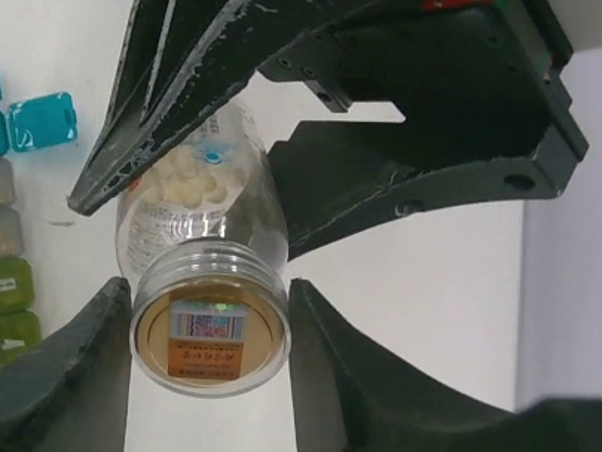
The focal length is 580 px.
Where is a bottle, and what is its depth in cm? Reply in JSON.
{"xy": [202, 225], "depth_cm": 15.3}
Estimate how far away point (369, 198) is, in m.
0.17
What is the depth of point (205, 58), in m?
0.14
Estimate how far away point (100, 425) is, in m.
0.10
